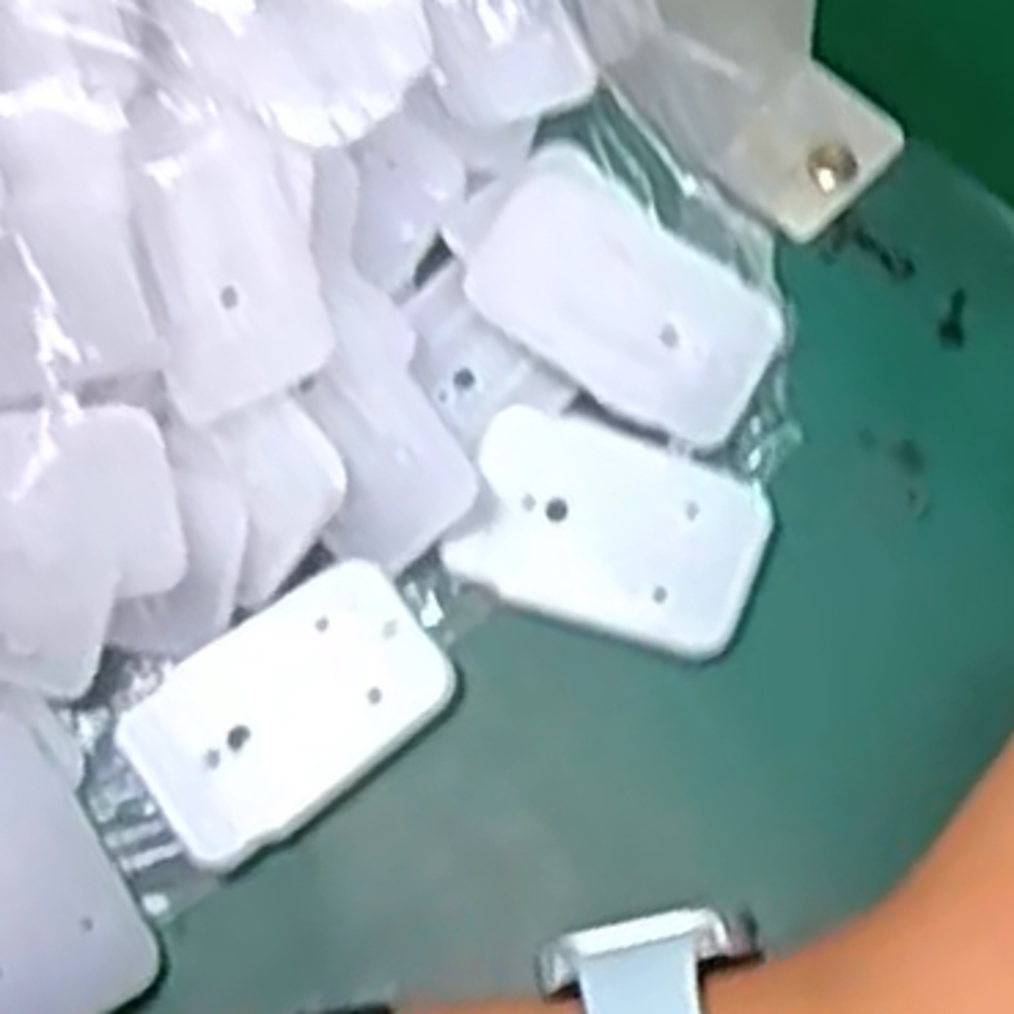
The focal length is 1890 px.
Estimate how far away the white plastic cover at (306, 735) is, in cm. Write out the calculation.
Endpoints: (158, 808), (415, 616)
True size ≈ 7.0 cm
Size in pixels = √((415 − 158)² + (808 − 616)²) = 321 px
Depth = focal length × true size ÷ size in pixels = 1890 × 7.0 ÷ 321 = 41.2 cm
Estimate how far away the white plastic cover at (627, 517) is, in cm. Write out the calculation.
Endpoints: (477, 467), (760, 571)
True size ≈ 6.8 cm
Size in pixels = √((760 − 477)² + (571 − 467)²) = 302 px
Depth = focal length × true size ÷ size in pixels = 1890 × 6.8 ÷ 302 = 42.6 cm
